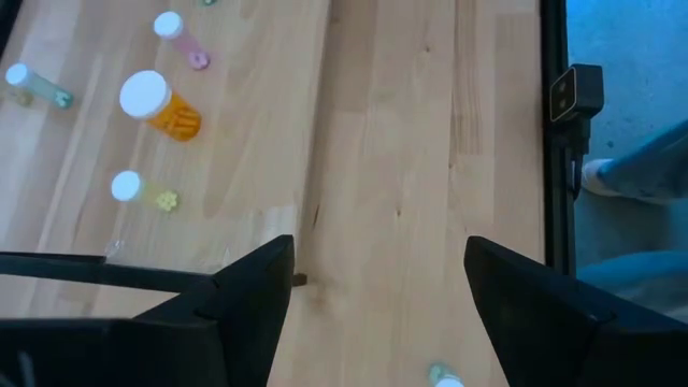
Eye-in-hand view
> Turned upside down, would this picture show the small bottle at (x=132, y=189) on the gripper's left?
No
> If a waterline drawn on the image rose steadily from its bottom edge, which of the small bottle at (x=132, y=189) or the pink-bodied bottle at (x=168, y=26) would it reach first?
The small bottle
